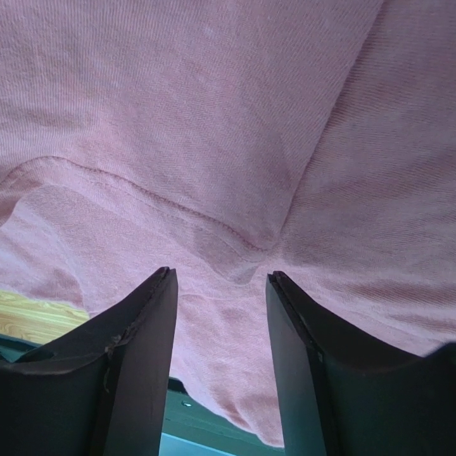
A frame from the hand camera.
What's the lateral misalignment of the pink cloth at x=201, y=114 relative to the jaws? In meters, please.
0.005 meters to the left
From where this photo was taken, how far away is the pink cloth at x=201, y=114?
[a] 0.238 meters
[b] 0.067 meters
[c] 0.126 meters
[c] 0.126 meters
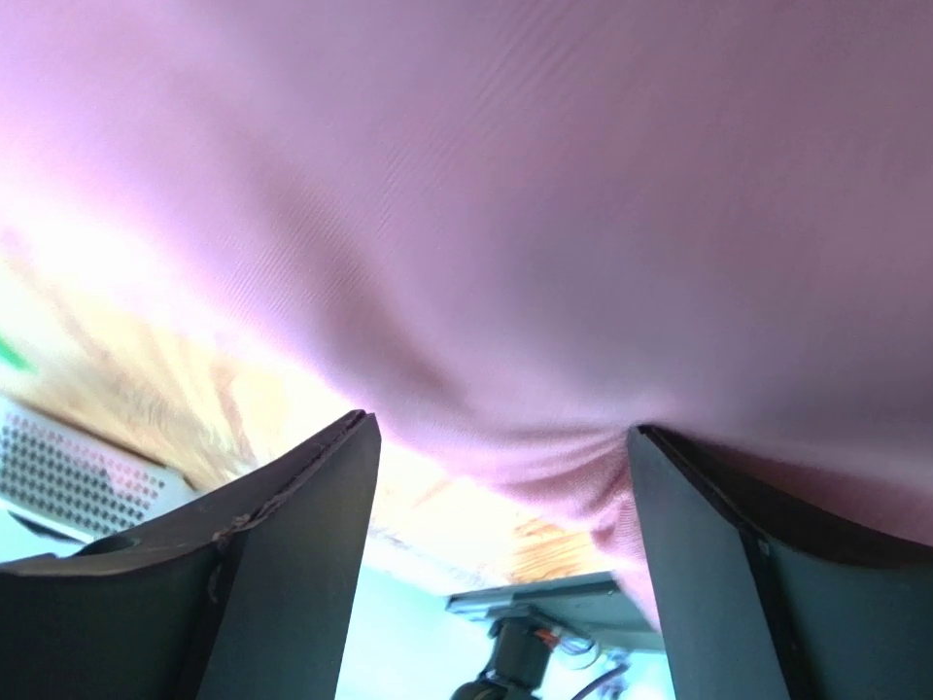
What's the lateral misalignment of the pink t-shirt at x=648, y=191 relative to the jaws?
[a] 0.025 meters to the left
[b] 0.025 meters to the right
[b] 0.025 meters to the right
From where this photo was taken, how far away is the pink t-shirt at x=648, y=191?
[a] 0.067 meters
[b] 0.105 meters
[b] 0.105 meters
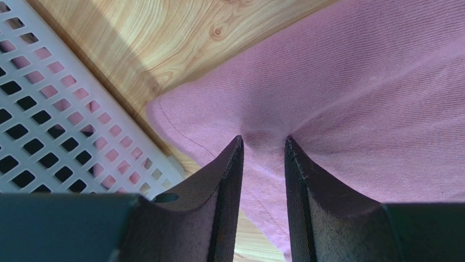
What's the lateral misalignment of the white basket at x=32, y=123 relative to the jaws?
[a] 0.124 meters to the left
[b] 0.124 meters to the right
[a] 0.124 meters to the left
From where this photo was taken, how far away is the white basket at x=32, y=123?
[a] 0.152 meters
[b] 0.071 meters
[a] 0.152 meters
